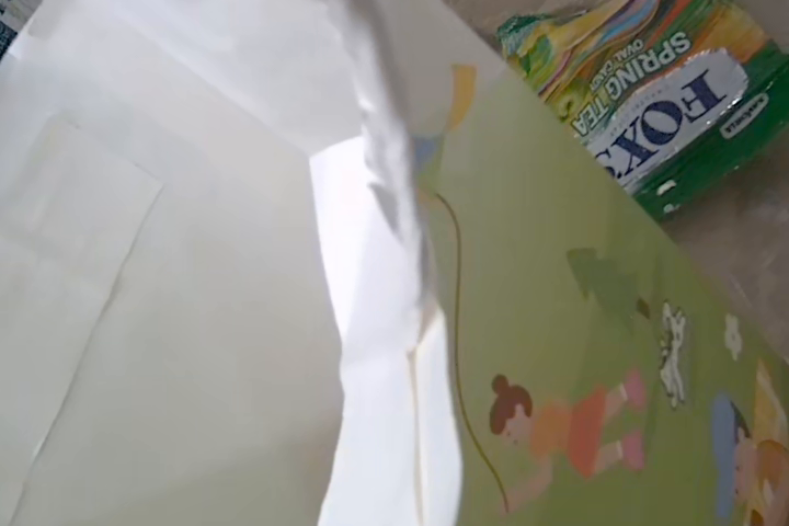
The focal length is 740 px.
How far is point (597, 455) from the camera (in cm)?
14.9
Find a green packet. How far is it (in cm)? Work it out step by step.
Pixel: (664, 76)
Endpoints: (604, 1), (744, 162)
Span in the image = sqrt((744 - 604)**2 + (162 - 1)**2) = 213 px
Physical span ~ 10.5 cm
Depth = focal length * physical span / span in the image = 740 * 10.5 / 213 = 36.5 cm
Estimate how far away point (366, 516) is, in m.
0.108
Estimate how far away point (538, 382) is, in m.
0.135
